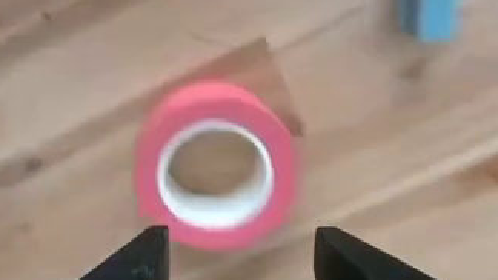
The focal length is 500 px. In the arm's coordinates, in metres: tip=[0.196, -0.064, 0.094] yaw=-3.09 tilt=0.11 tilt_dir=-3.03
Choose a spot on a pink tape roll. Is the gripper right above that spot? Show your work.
Pink tape roll: at (215, 165)
Where the gripper would land: (192, 129)
Error right in the picture ≈ 0.010 m
Error up in the picture ≈ -0.016 m
Picture right, in the arm's axes = (cos(yaw), sin(yaw)) = (cos(-3.09), sin(-3.09)) = (-0.999, -0.052)
Picture up, in the arm's axes = (-sin(yaw), cos(yaw)) = (0.052, -0.999)
Move = error right × picture right + error up × picture up = 0.010 × (-0.999, -0.052) + (-0.016) × (0.052, -0.999) = (-0.011, 0.015) m
Goal = tip + move = (0.196, -0.064) + (-0.011, 0.015) = (0.185, -0.049) m
Length of the move = √((-0.011)² + 0.015²) = 0.019 m
Lined up (within 0.02 m)? 0.019 < 0.02, so yes
